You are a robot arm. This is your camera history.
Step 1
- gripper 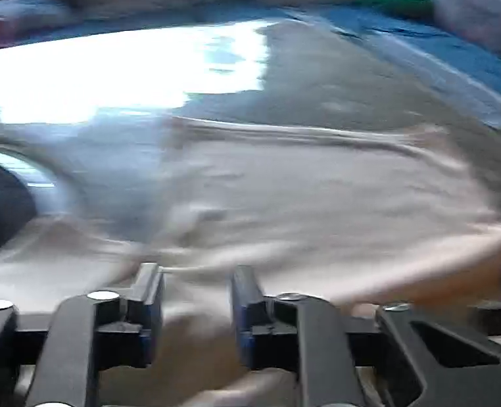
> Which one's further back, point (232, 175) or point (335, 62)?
Point (335, 62).
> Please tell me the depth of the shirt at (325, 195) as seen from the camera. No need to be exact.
40 centimeters.
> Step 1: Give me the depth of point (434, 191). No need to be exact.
42 centimeters.
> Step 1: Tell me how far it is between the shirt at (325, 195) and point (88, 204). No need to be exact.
19 centimeters.
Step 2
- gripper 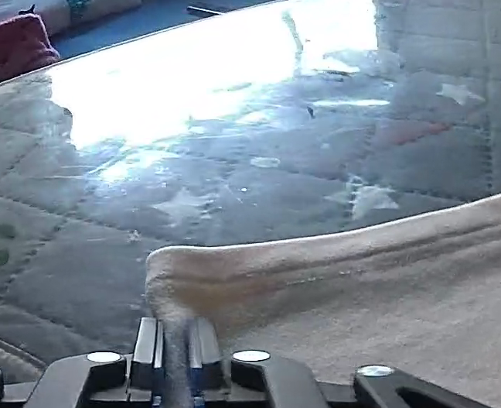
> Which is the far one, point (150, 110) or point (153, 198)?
Point (150, 110).
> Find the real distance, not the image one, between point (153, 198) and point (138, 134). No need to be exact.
6 centimeters.
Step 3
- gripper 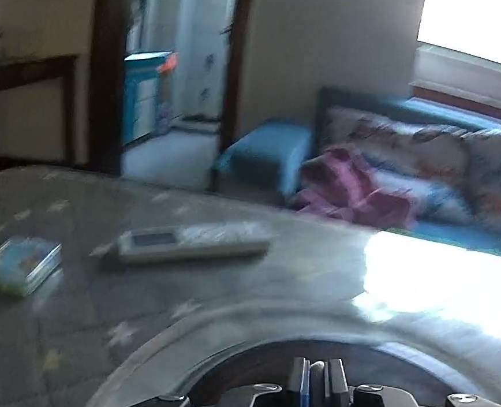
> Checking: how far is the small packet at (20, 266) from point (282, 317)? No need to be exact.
26 centimeters.
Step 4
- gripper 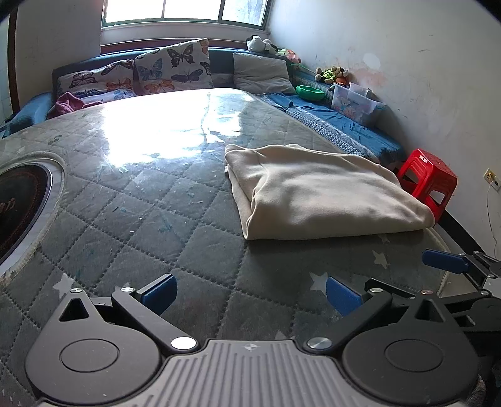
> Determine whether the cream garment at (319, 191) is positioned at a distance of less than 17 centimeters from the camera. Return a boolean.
False
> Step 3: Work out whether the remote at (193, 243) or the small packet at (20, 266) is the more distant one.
The remote.
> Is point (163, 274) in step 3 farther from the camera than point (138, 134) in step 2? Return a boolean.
True
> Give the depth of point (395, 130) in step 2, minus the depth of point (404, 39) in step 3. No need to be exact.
-154 centimeters.
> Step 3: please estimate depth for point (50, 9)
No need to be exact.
214 centimeters.
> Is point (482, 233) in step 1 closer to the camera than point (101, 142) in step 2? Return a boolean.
False
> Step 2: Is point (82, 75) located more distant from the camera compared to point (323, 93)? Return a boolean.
True
